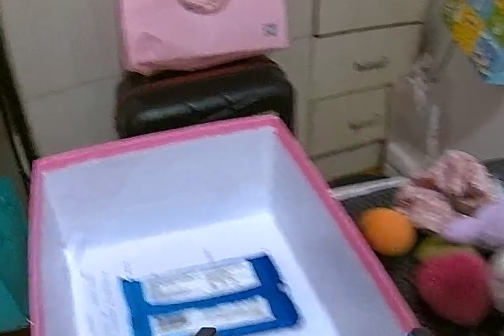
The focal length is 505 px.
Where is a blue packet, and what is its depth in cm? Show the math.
Position in the image: (209, 304)
Opposite edges: (129, 319), (287, 288)
Span in pixels = √((287 - 129)² + (319 - 288)²) = 161 px
True span ≈ 12.8 cm
Distance from the camera = focal length · true span / span in pixels = 505 · 12.8 / 161 = 40.1 cm
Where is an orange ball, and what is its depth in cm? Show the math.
Position in the image: (388, 231)
Opposite edges: (372, 208), (404, 255)
Span in pixels = √((404 - 372)² + (255 - 208)²) = 57 px
True span ≈ 5.0 cm
Distance from the camera = focal length · true span / span in pixels = 505 · 5.0 / 57 = 44.3 cm
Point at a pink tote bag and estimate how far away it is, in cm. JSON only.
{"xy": [201, 0], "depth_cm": 87.4}
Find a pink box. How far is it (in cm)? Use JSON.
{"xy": [332, 208], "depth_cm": 34.3}
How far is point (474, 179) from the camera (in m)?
0.452
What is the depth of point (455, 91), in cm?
129.5
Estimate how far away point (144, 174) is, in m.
0.400
